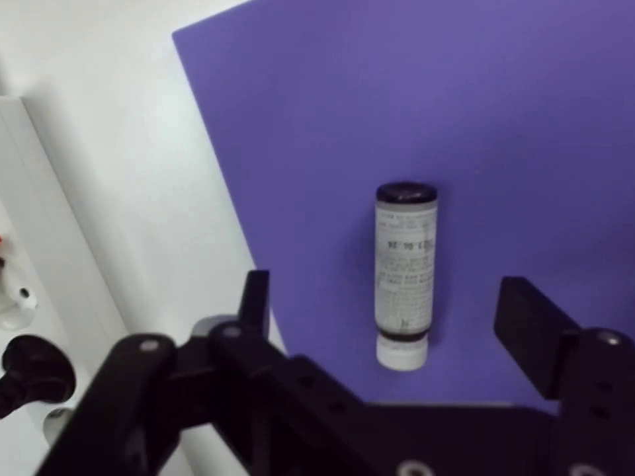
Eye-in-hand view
What's the depth to the point at (84, 174)? -> about 23.2cm
What's the depth to the point at (173, 186)? -> about 22.6cm
What's the depth to the point at (83, 191)? -> about 23.5cm
What's the depth to the point at (509, 262)? -> about 20.8cm
What's the depth to the point at (165, 94)? -> about 21.2cm
What's the depth to the point at (48, 67)? -> about 21.7cm
